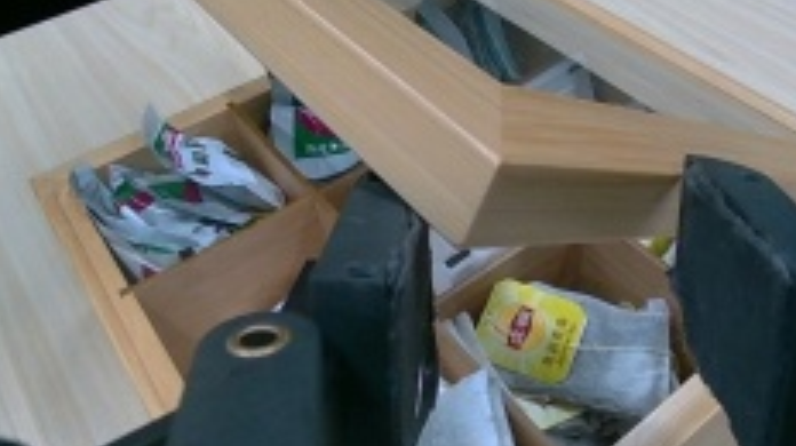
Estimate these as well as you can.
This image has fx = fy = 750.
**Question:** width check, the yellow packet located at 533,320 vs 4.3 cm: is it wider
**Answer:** no

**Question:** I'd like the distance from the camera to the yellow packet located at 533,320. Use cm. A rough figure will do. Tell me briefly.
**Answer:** Looks like 24 cm.

